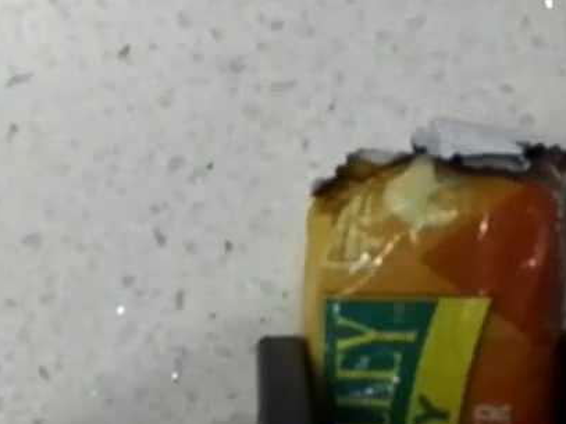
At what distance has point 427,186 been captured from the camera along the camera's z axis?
0.505 feet

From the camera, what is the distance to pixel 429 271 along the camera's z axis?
0.498ft

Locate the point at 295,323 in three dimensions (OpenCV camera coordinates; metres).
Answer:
(0.002, 0.020, 0.179)

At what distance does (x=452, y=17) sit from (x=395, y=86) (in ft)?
0.05

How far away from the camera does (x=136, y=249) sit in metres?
0.18

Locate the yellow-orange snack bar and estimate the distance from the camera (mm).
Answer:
(441,257), 152 mm

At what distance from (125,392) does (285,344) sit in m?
0.04

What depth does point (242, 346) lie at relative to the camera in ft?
0.58

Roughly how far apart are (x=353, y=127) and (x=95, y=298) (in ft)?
0.18

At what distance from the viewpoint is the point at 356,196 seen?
6.17 inches

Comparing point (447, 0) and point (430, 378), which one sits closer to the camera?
point (430, 378)

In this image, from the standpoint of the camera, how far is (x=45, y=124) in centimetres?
17.6

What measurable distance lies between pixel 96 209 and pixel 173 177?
1.4 centimetres

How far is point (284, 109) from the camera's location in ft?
0.59

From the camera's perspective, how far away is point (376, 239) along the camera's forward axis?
0.503 feet

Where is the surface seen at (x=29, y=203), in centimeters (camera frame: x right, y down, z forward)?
(-4.4, -0.1, 17.6)

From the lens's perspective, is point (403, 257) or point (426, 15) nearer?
point (403, 257)
